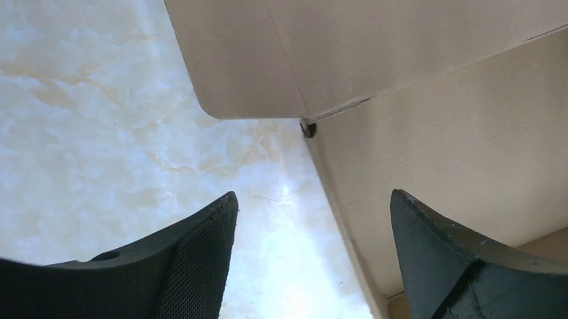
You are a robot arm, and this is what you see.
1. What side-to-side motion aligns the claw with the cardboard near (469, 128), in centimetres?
12.5 cm to the right, approximately.
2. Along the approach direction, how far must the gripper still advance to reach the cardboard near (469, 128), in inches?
It's 4.0 in.
